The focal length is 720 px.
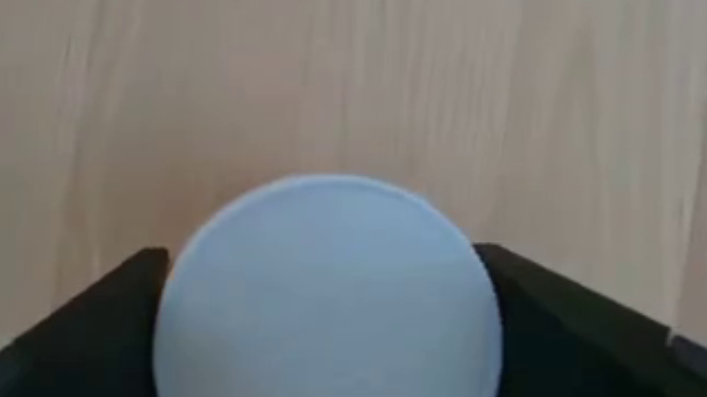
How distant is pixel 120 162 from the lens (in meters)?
0.151

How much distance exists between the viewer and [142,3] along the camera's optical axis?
0.151m

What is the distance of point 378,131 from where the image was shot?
0.528ft

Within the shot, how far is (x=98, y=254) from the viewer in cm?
15.1

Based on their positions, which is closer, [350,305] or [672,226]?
[350,305]

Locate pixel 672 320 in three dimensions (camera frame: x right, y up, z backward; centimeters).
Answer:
(7.2, -2.8, -17.5)

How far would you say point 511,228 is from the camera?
16.7 centimetres

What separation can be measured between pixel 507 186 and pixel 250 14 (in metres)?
0.069

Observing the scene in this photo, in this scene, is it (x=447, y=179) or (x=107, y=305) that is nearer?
(x=107, y=305)

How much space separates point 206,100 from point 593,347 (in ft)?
0.327

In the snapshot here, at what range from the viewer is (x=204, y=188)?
0.155 metres

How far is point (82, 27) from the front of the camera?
148 mm

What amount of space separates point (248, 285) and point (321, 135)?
0.236 ft

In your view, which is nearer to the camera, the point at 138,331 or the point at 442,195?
the point at 138,331

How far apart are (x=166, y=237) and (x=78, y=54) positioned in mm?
44

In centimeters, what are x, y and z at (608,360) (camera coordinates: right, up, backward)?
(2.6, -1.7, -7.9)

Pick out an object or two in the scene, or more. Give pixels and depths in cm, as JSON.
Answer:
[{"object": "white cap", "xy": [328, 347], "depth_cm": 9.3}]

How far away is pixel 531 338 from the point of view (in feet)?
0.312
